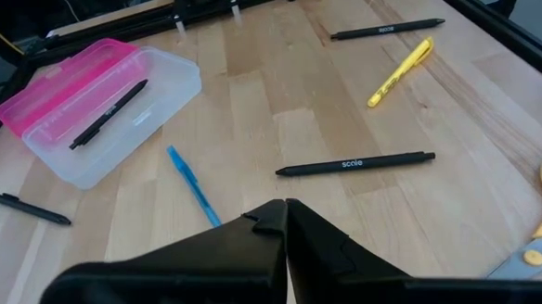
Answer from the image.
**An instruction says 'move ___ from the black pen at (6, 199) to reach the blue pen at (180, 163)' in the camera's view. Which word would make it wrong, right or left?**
left

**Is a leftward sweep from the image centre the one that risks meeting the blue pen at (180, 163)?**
yes

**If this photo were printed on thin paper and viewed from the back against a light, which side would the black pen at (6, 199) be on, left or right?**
right

